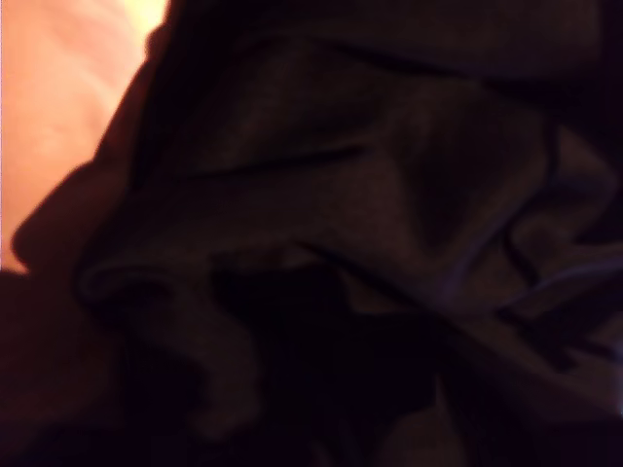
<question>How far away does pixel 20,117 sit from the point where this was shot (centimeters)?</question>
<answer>It's 8.6 cm away.</answer>
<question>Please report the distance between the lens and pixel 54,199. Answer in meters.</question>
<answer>Roughly 0.094 m from the viewpoint.</answer>
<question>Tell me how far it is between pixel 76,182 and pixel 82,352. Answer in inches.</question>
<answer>It comes to 1.6 in.</answer>
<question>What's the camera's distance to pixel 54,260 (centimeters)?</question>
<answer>The camera is 9.8 cm from pixel 54,260.</answer>
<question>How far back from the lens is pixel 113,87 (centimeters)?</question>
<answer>Depth: 9.5 cm.</answer>
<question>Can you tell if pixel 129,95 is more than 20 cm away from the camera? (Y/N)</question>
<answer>N.</answer>
